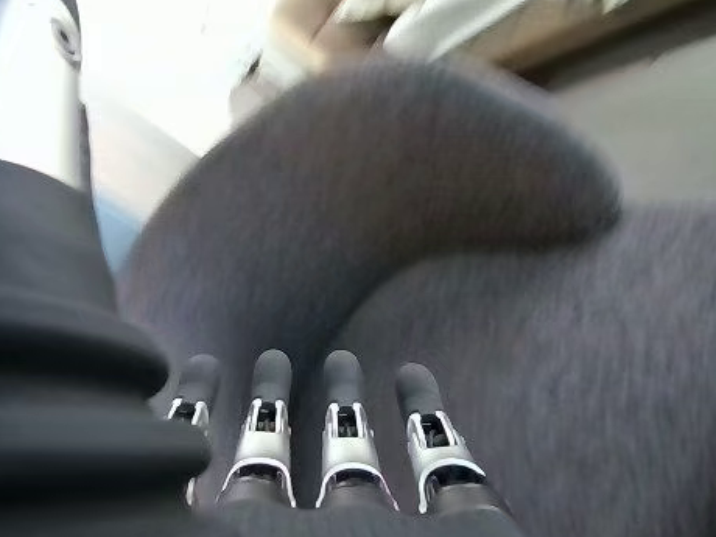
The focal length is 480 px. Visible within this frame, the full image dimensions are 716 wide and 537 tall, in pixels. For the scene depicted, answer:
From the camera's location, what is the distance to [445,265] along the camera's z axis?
0.75 metres

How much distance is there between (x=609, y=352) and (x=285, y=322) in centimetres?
52.5

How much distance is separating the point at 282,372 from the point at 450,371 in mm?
468

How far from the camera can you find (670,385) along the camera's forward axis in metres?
0.43

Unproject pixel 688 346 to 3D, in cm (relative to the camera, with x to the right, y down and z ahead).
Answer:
(26.2, 6.3, 43.8)

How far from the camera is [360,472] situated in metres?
0.11

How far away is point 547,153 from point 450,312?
0.22 meters

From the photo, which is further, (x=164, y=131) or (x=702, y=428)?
(x=164, y=131)

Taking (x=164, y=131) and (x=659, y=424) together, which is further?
(x=164, y=131)

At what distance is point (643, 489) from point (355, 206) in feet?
1.71

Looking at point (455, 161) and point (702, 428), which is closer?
point (702, 428)

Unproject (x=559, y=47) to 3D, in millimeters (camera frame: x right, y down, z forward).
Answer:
(563, -636, 1500)

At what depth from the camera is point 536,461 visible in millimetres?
449

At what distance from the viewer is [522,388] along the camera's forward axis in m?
0.51

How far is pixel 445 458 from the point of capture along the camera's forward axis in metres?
0.12

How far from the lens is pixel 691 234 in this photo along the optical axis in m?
0.51

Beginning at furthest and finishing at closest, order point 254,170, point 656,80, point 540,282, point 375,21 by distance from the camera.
point 375,21 → point 656,80 → point 254,170 → point 540,282

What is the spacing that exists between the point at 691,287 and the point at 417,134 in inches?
12.62

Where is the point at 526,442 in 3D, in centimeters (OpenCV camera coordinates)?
(14.8, 15.6, 46.5)

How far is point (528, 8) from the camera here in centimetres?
164.2

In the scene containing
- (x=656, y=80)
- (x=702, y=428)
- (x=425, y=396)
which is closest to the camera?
(x=425, y=396)

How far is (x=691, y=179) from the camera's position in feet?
3.71

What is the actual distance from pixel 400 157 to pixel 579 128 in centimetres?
103.8
